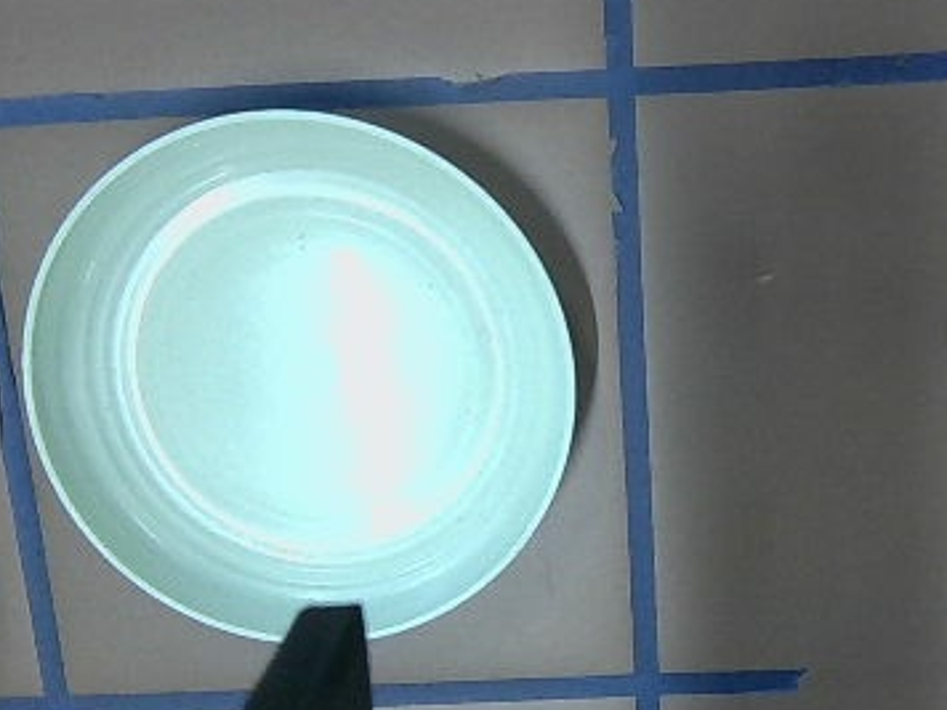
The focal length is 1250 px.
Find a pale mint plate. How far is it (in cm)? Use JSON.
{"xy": [299, 357], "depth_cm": 45.9}
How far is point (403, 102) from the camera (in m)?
0.45
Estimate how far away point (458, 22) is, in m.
0.44
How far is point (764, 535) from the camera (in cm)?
48.1
